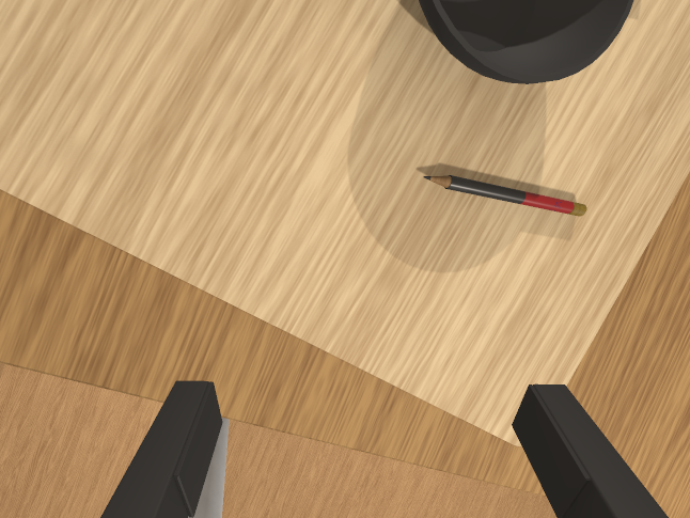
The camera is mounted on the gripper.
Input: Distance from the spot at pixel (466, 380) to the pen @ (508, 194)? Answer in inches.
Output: 4.8in
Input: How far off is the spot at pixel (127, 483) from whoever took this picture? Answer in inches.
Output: 2.4in
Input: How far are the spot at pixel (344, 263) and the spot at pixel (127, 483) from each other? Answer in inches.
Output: 6.0in
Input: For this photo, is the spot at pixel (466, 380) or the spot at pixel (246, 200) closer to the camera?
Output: the spot at pixel (246, 200)
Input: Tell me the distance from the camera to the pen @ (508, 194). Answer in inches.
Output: 8.5in
